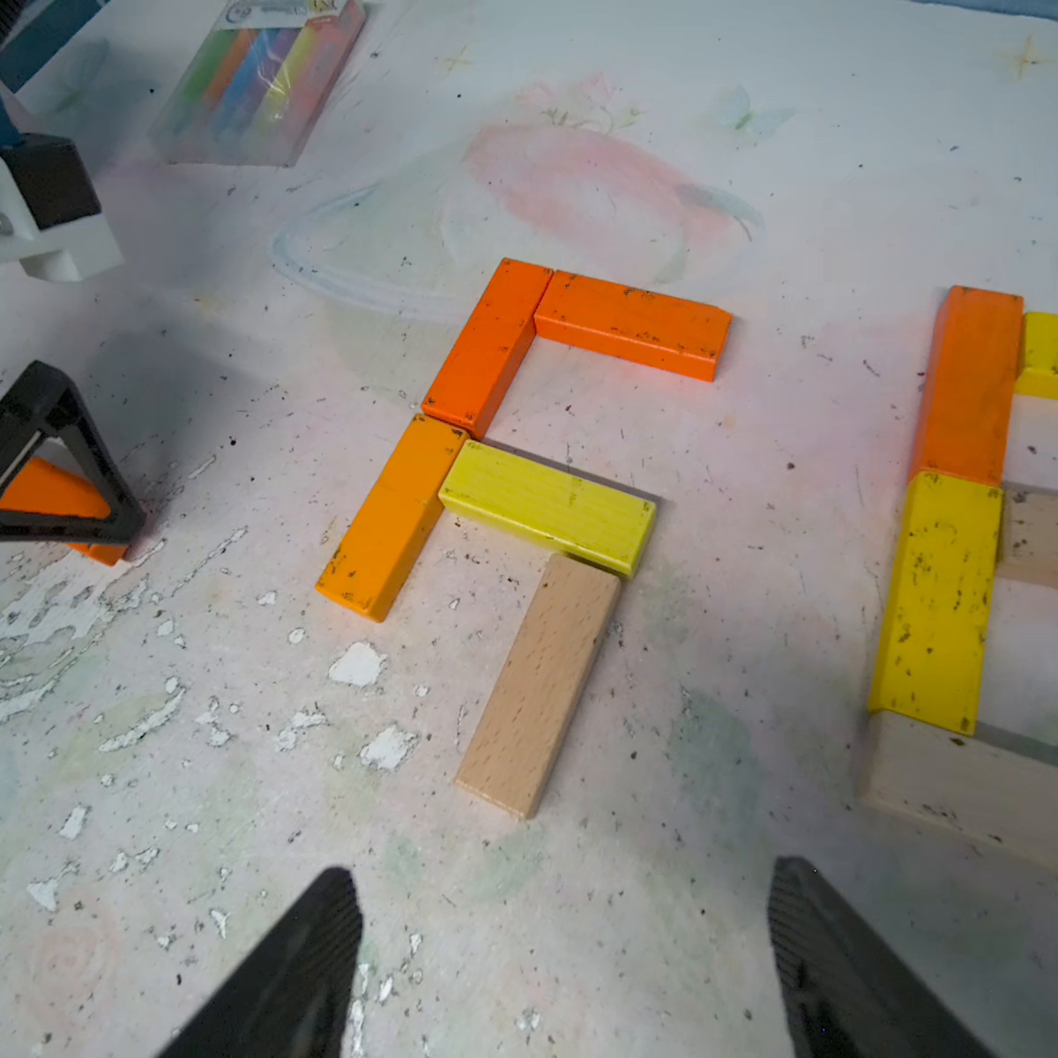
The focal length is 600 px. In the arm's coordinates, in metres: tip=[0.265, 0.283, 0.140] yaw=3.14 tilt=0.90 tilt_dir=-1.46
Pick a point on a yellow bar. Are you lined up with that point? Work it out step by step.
Yellow bar: at (926, 681)
Where the gripper would land if lowered straight down: (605, 863)
Error right in the picture ≈ 0.113 m
Error up in the picture ≈ 0.053 m
Picture right, in the arm's axes = (cos(yaw), sin(yaw)) = (cos(3.14), sin(3.14)) = (-1.000, 0.002)
Picture up, in the arm's axes = (-sin(yaw), cos(yaw)) = (-0.002, -1.000)
Move = error right * picture right + error up * picture up = 0.113 * (-1.000, 0.002) + 0.053 * (-0.002, -1.000) = (-0.113, -0.053) m
New position = tip + move = (0.265, 0.283) + (-0.113, -0.053) = (0.152, 0.230) m
Distance to move = sqrt((-0.113)^2 + (-0.053)^2) = 0.125 m
Lined up (within 0.02 m)? 0.125 >= 0.02, so no
